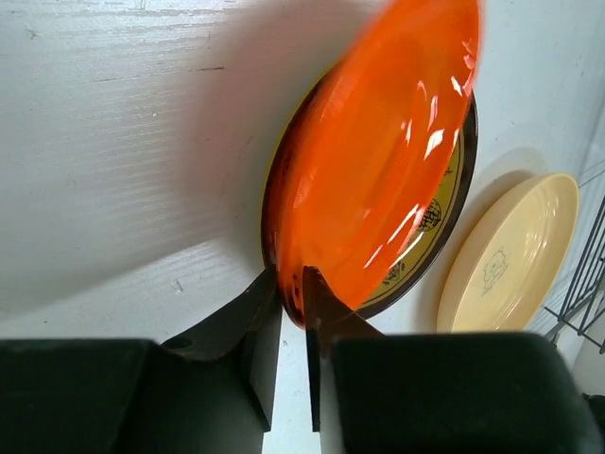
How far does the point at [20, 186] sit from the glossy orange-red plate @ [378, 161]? 14.1 cm
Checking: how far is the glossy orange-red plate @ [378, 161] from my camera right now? 17.9 cm
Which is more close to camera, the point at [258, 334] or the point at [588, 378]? the point at [258, 334]
